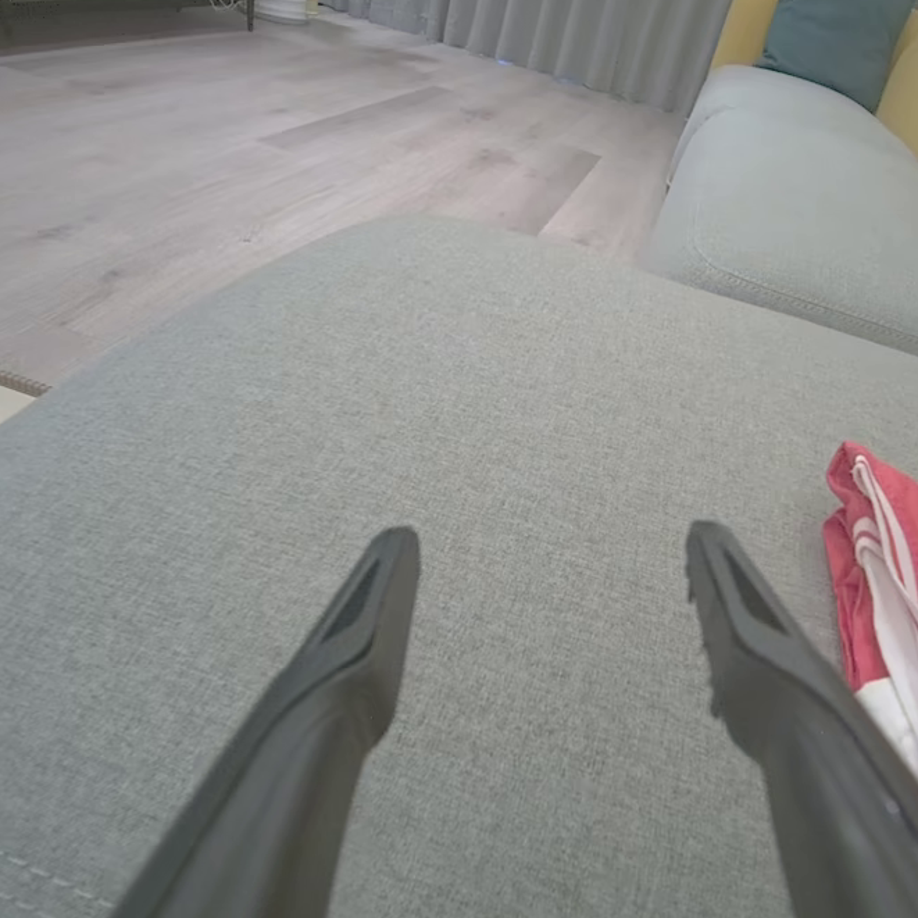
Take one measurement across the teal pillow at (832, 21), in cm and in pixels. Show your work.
Physical span ≈ 44.1 cm
Endpoints: (777, 2), (896, 45)
Span in pixels = √((896 − 777)² + (45 − 2)²) = 127 px
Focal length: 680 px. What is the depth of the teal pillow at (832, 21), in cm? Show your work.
Distance from the camera = focal length × physical span ÷ span in pixels = 680 × 44.1 ÷ 127 = 236.1 cm
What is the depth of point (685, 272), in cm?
69.0
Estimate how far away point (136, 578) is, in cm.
20.6
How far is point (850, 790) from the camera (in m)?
0.065
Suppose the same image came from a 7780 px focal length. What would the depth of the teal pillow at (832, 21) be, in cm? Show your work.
Distance from the camera = focal length × physical span ÷ span in pixels = 7780 × 44.1 ÷ 127 = 2701.6 cm
